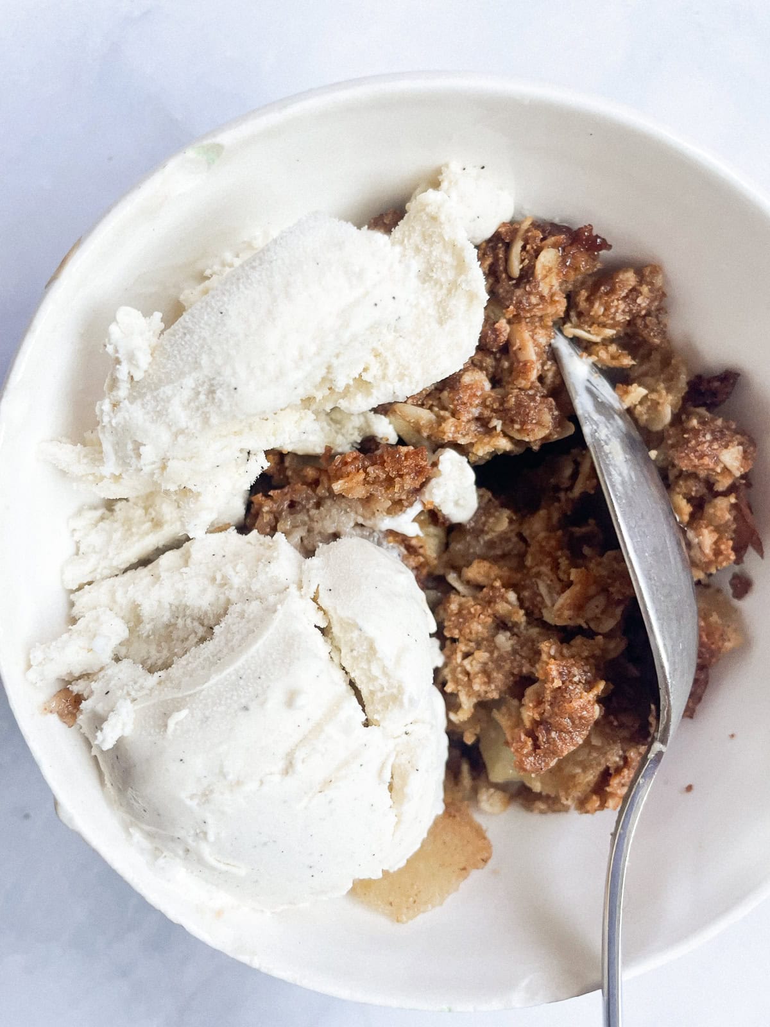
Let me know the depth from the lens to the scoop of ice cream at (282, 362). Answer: The camera is 7 in from the scoop of ice cream at (282, 362).
